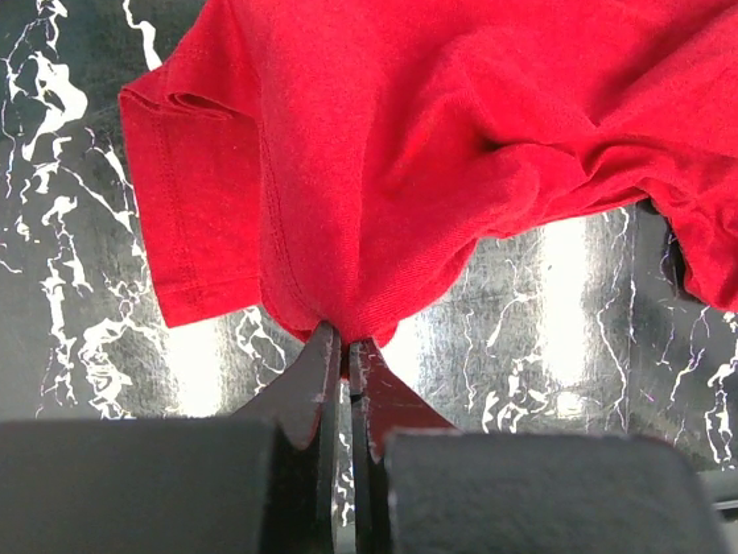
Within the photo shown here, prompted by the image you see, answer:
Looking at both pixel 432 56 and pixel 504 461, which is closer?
pixel 504 461

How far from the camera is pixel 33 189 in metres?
0.285

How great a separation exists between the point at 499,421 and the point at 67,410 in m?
0.279

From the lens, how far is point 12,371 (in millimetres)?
301

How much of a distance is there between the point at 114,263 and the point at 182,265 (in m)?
0.041

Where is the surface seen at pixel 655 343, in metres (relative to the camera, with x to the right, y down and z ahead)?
(0.201, 0.047, 0.366)

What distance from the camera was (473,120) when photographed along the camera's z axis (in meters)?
0.259

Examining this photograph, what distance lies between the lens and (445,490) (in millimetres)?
32

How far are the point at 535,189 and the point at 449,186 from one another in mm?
53

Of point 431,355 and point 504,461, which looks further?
point 431,355

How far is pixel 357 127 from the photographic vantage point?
7.44 inches

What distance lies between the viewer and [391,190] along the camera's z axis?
0.244m

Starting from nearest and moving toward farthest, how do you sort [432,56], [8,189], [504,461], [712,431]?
1. [504,461]
2. [432,56]
3. [8,189]
4. [712,431]

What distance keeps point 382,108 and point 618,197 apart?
0.178 m

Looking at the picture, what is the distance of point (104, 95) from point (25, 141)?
0.169ft

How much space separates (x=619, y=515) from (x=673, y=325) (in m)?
0.389

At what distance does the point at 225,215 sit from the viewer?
11.90 inches

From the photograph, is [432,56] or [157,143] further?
[157,143]

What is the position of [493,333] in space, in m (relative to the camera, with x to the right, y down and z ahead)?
(0.082, 0.037, 0.345)

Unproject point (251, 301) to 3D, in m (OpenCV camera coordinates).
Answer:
(-0.072, 0.015, 0.312)

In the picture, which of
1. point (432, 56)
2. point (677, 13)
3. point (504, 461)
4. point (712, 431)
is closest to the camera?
point (504, 461)

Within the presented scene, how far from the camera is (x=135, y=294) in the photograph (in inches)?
11.99

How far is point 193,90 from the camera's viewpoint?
25.8 cm
